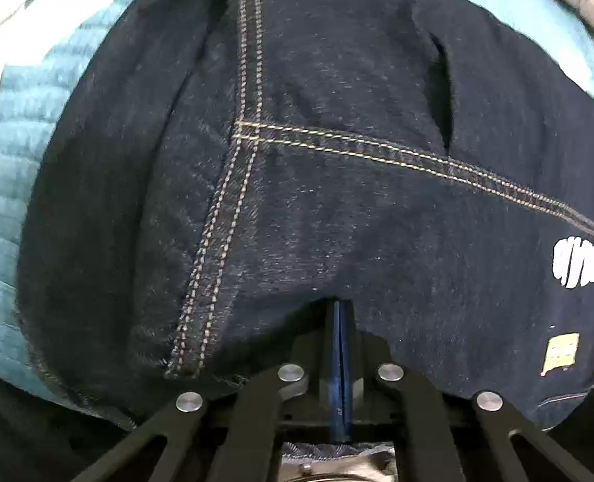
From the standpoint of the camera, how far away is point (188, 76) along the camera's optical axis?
10.9cm

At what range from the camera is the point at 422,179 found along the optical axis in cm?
12.3

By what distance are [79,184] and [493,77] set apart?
0.207m

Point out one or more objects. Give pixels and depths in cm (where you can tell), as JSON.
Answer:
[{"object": "dark denim garment", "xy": [334, 144], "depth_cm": 11.5}, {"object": "teal quilt", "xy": [11, 144]}]

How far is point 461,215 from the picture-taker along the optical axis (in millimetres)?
127

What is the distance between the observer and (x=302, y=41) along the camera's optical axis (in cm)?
11.4

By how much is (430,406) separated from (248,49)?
13.1cm

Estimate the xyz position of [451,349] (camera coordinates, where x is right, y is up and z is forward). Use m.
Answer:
(0.068, -0.050, 0.126)

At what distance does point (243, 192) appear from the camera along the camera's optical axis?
10.8cm

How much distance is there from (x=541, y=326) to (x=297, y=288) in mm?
144

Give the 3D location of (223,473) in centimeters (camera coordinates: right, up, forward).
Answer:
(-1.5, -4.3, 4.7)

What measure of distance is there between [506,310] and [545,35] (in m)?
0.334

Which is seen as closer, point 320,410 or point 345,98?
point 320,410

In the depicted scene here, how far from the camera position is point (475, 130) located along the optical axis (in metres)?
0.128

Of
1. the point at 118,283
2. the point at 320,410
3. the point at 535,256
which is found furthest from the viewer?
the point at 535,256

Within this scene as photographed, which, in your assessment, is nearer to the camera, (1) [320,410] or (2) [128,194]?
(1) [320,410]

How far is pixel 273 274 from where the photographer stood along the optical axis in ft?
0.371

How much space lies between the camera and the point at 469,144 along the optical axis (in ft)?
0.416
